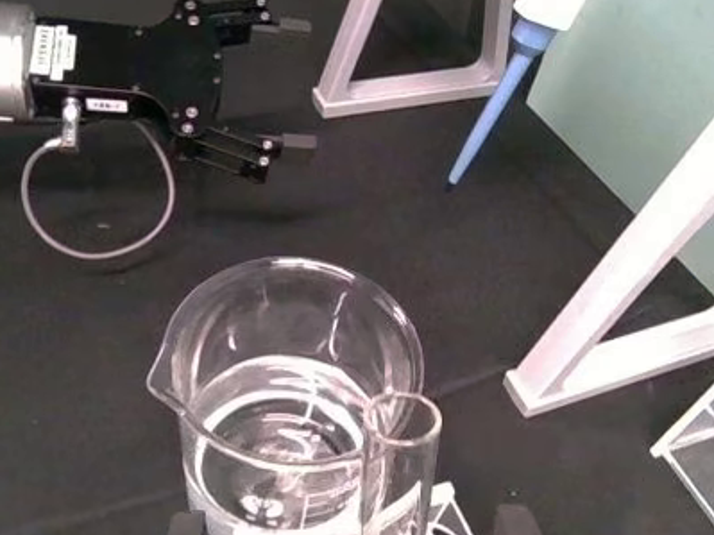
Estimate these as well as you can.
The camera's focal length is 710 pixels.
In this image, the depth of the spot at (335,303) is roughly 28.9 centimetres.
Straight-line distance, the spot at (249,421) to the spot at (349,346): 7.0 centimetres.
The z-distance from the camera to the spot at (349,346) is 30.1 centimetres.
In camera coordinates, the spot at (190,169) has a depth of 48.4 centimetres.
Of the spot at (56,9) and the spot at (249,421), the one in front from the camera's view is the spot at (249,421).
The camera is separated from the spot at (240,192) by 47.7 centimetres.
